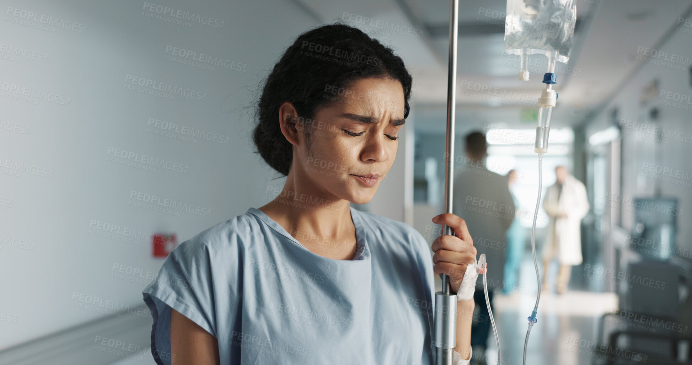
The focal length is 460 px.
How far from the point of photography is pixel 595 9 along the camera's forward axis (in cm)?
327

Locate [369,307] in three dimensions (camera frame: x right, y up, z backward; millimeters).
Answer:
(46, -245, -901)

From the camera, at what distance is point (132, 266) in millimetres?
1886

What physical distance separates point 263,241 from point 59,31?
3.93 feet

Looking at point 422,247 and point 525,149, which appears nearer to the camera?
point 422,247

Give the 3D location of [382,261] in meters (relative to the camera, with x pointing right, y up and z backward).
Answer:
(0.08, -0.17, -0.97)

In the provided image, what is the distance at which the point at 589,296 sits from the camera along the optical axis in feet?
16.7

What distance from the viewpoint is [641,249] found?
11.8 ft

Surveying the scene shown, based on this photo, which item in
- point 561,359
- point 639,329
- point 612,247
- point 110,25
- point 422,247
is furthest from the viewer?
point 612,247

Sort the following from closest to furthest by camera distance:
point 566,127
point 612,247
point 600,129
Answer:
point 612,247, point 600,129, point 566,127

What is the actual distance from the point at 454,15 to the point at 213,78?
1.76 meters

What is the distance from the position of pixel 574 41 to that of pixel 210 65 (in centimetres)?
336

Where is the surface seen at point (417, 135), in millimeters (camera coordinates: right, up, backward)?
(1876, 1217, -12039)

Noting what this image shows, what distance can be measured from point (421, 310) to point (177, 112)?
1.58 m

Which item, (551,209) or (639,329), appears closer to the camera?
(639,329)

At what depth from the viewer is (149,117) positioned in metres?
1.95

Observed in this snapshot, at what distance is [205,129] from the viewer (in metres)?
2.30

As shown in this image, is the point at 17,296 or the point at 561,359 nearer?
the point at 17,296

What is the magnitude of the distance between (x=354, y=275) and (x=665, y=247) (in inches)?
127

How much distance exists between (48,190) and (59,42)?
1.61 feet

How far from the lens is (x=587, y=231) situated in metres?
8.12

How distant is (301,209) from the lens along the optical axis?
94cm

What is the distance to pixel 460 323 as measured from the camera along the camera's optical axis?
3.13 feet
